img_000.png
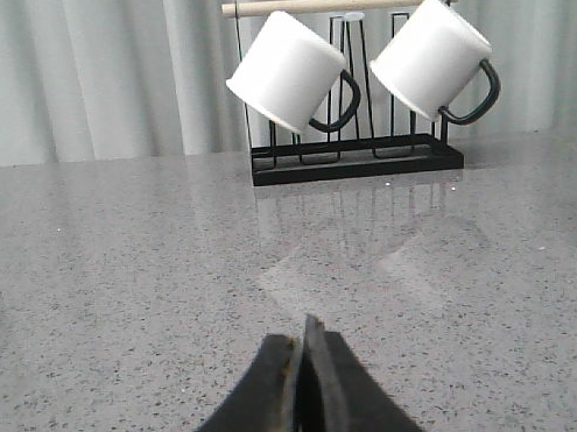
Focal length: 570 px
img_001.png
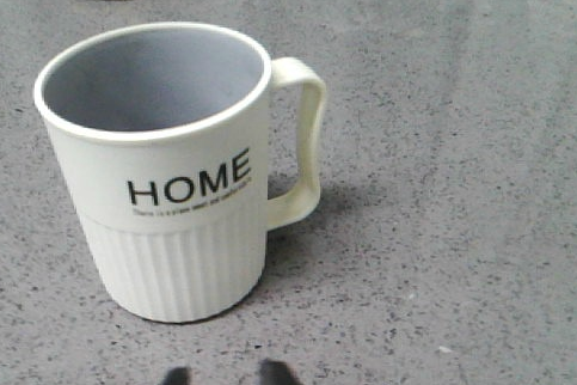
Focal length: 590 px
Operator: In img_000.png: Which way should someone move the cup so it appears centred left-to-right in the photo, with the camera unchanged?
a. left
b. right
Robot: a
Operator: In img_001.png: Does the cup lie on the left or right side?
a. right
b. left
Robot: b
